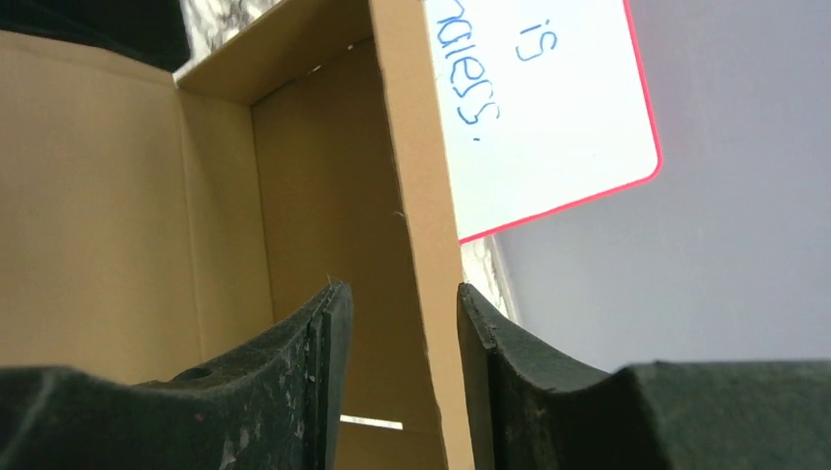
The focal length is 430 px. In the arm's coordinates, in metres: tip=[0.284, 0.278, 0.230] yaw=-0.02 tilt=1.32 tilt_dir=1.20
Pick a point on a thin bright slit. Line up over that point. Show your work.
Thin bright slit: pixel (367, 421)
Going straight down, the gripper lands at: (148, 320)
Offset right in the picture ≈ 0.109 m
Offset up in the picture ≈ -0.065 m
Picture right, in the arm's axes = (cos(yaw), sin(yaw)) = (cos(-0.02), sin(-0.02)) = (1.000, -0.020)
Picture up, in the arm's axes = (-sin(yaw), cos(yaw)) = (0.020, 1.000)
Move = offset right × picture right + offset up × picture up = 0.109 × (1.000, -0.020) + (-0.065) × (0.020, 1.000) = (0.108, -0.067) m
Goal = tip + move = (0.284, 0.278) + (0.108, -0.067) = (0.392, 0.211) m
Length of the move = √(0.108² + (-0.067)²) = 0.127 m
Lined up already (within 0.02 m)? 0.127 ≥ 0.02, so no
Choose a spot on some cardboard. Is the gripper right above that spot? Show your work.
Cardboard: pixel (234, 186)
Going straight down, the gripper lands at: (148, 320)
Offset right in the picture ≈ 0.045 m
Offset up in the picture ≈ 0.107 m
Picture right, in the arm's axes = (cos(yaw), sin(yaw)) = (cos(-0.02), sin(-0.02)) = (1.000, -0.020)
Picture up, in the arm's axes = (-sin(yaw), cos(yaw)) = (0.020, 1.000)
Move = offset right × picture right + offset up × picture up = 0.045 × (1.000, -0.020) + 0.107 × (0.020, 1.000) = (0.047, 0.106) m
Goal = tip + move = (0.284, 0.278) + (0.047, 0.106) = (0.331, 0.384) m
Length of the move = √(0.047² + 0.106²) = 0.116 m
Lined up (within 0.02 m)? 0.116 ≥ 0.02, so no
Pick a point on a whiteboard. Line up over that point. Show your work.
Whiteboard: pixel (552, 146)
Going straight down, the gripper lands at: (148, 320)
Offset right in the picture ≈ 0.326 m
Offset up in the picture ≈ 0.206 m
Picture right, in the arm's axes = (cos(yaw), sin(yaw)) = (cos(-0.02), sin(-0.02)) = (1.000, -0.020)
Picture up, in the arm's axes = (-sin(yaw), cos(yaw)) = (0.020, 1.000)
Move = offset right × picture right + offset up × picture up = 0.326 × (1.000, -0.020) + 0.206 × (0.020, 1.000) = (0.330, 0.199) m
Goal = tip + move = (0.284, 0.278) + (0.330, 0.199) = (0.614, 0.477) m
Length of the move = √(0.330² + 0.199²) = 0.385 m
Lined up already (within 0.02 m)? 0.385 ≥ 0.02, so no
